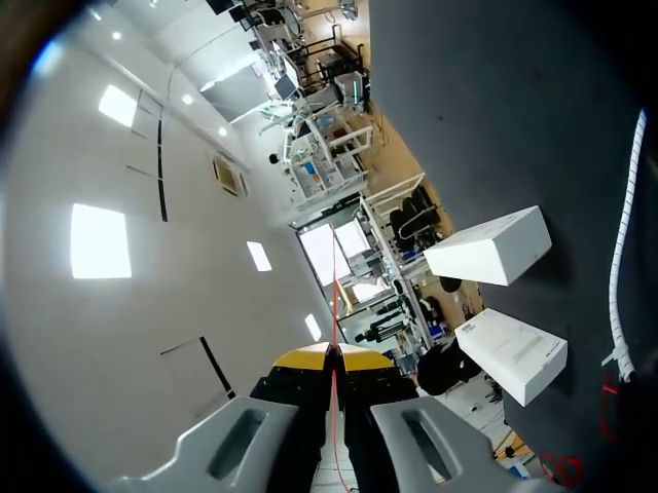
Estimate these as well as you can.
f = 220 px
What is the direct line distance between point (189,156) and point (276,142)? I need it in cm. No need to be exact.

268

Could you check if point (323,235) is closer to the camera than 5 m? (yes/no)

Yes

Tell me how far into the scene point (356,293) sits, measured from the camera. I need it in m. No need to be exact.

6.10

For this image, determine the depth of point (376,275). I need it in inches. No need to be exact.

139

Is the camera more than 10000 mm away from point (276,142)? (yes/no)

No

